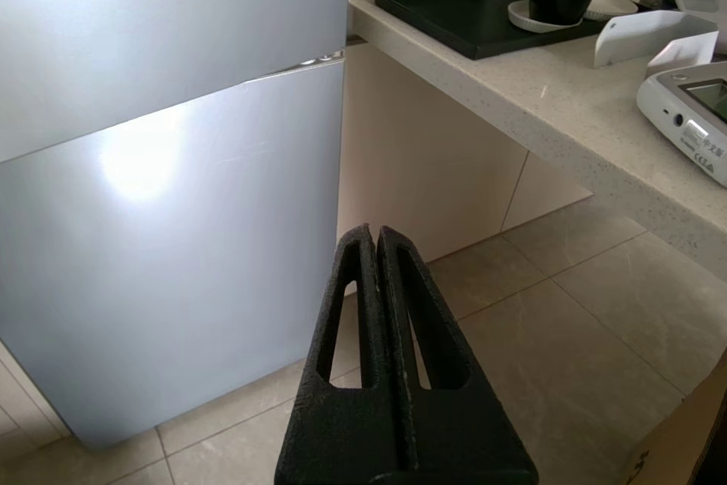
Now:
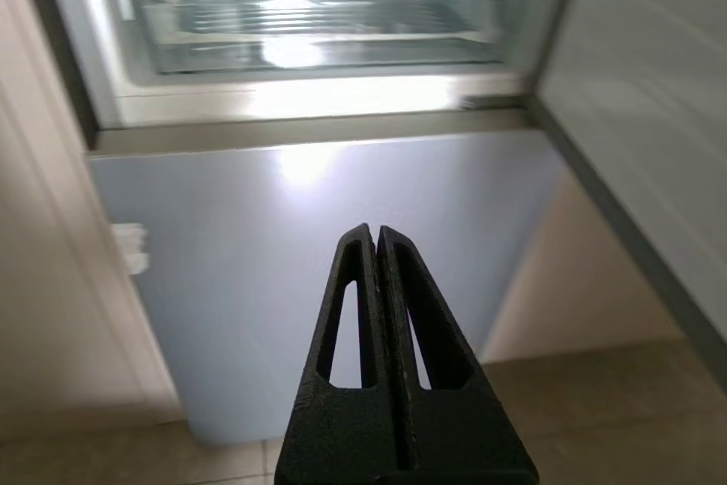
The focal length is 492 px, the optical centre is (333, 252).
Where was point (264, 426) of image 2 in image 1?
[154, 413]
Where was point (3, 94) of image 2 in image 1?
out of view
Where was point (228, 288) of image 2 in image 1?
[68, 275]
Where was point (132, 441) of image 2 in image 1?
[15, 472]
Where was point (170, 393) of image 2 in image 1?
[44, 410]
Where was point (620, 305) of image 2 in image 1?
[446, 223]
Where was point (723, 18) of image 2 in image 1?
out of view
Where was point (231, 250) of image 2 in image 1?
[59, 236]
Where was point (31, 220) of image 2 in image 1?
out of view
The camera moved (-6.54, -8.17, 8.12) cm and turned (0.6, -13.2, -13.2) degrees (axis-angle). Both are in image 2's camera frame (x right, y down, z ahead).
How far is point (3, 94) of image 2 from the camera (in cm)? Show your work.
In image 1: out of view, so can't triangulate
Depth by eye ≈ 57.8 cm
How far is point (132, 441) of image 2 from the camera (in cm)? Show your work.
In image 1: (15, 472)
Lens distortion: small
With the camera's turn undone = (15, 472) rotated by (-0.6, 13.2, 13.2) degrees = (120, 394)
Disparity in y = 394 - 441 = -47 px
Pixels from centre = 394 - 252 = 142 px
Depth = (focal length * move down - pixels from centre * move ahead) / disparity = (492 * (-8.17) - 142 * 8.12) / (-47) = (-4019.64 - 1153.04) / (-47) = -5172.68 / (-47) = 110.1 cm
